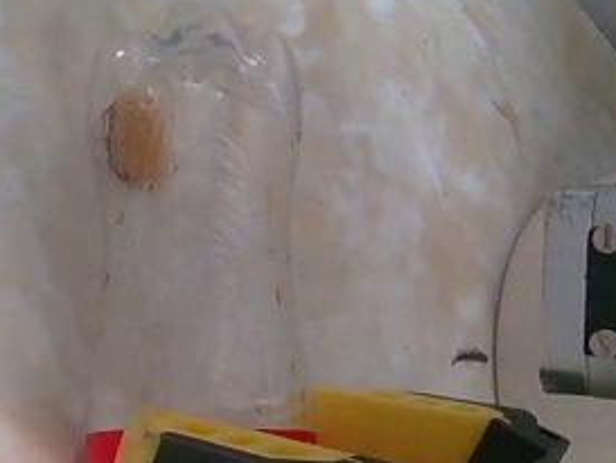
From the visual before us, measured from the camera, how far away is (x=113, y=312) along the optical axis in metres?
0.266

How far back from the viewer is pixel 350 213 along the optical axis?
0.356 m

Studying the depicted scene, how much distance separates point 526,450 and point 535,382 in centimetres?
16.4

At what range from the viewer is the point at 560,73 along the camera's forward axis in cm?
50.7

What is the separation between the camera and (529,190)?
45.7 cm

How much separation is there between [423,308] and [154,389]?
143mm

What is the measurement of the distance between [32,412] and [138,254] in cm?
6.3

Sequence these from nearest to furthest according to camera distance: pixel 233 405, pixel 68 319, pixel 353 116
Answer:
pixel 68 319
pixel 233 405
pixel 353 116

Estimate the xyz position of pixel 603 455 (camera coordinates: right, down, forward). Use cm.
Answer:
(11.7, 9.0, 36.2)

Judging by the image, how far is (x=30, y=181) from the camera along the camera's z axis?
0.838 feet

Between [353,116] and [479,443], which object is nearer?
[479,443]

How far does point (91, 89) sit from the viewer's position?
0.918ft

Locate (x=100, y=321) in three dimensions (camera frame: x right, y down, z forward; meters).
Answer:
(-0.062, 0.027, 0.261)

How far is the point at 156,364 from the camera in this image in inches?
10.73

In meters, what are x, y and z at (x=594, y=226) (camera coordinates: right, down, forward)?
(0.050, 0.000, 0.166)

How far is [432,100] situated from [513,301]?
0.096m

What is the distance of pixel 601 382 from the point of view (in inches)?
6.41

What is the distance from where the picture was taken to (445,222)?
40.0 centimetres

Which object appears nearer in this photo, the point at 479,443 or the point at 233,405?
the point at 479,443

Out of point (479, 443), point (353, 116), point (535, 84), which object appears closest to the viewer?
point (479, 443)

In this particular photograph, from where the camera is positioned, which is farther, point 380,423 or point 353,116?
point 353,116

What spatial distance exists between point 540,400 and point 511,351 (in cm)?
2.7
